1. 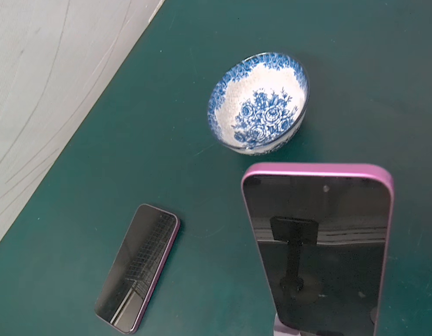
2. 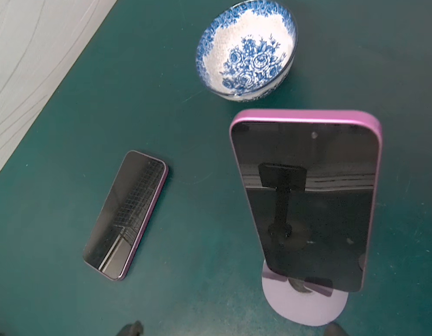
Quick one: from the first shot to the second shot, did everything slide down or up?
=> up
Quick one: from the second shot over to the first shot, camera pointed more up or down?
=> up
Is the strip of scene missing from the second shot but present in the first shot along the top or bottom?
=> top
